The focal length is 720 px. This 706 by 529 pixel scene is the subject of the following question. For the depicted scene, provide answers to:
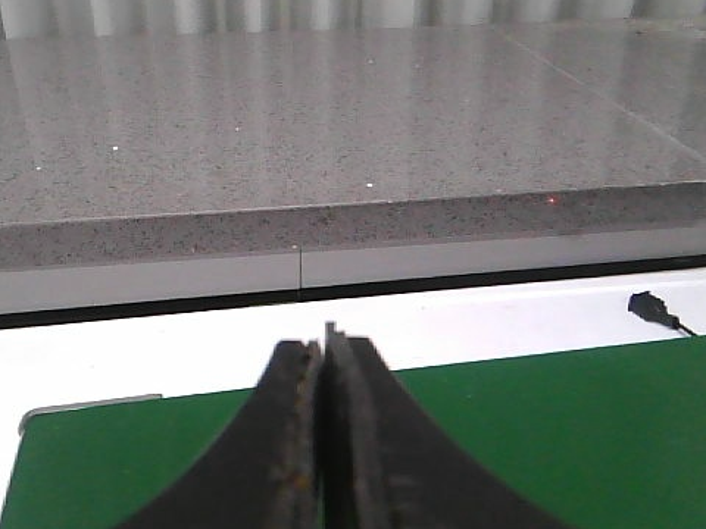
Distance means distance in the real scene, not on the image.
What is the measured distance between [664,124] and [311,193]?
15.68 inches

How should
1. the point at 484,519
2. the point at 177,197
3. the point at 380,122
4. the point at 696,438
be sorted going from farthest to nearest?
the point at 380,122 → the point at 177,197 → the point at 696,438 → the point at 484,519

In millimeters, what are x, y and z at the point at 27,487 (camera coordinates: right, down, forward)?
(-166, 113, 370)

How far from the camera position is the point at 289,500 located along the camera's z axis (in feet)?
0.240

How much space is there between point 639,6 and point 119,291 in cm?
100.9

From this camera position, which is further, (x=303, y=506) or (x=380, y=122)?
(x=380, y=122)

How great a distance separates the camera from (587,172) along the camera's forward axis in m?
0.652

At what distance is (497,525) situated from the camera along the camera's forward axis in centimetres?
6.9

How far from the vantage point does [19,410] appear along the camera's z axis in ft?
1.679

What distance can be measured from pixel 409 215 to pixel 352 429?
51.8cm

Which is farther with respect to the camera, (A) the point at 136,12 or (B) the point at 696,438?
(A) the point at 136,12

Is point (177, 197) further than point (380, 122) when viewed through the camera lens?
No

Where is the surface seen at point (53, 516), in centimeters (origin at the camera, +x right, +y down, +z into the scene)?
(-14.6, 12.2, 35.6)

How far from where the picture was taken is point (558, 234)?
0.651m

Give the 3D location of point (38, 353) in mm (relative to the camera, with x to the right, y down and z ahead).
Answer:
(-248, 70, 567)

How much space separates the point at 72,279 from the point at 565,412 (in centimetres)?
39.5

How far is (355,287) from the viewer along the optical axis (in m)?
0.650

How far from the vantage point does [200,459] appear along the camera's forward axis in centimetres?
8.2

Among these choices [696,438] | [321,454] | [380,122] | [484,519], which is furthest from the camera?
[380,122]

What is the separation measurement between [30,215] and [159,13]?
59.6 centimetres

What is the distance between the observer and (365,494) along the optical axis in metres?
0.079

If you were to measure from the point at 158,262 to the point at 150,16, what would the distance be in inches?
23.94

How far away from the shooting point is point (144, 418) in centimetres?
41.2
